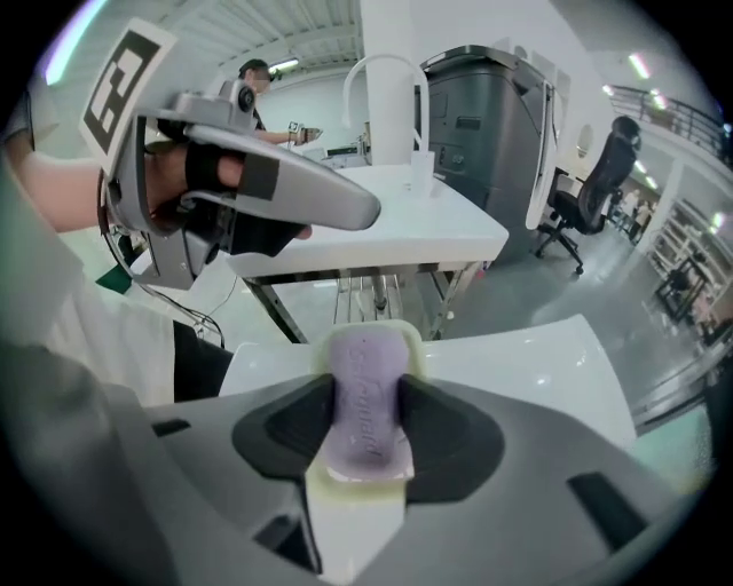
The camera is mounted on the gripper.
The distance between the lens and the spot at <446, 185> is thirty-seven centimetres.
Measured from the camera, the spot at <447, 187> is thirty-six centimetres away.
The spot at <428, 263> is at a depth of twenty-six centimetres.
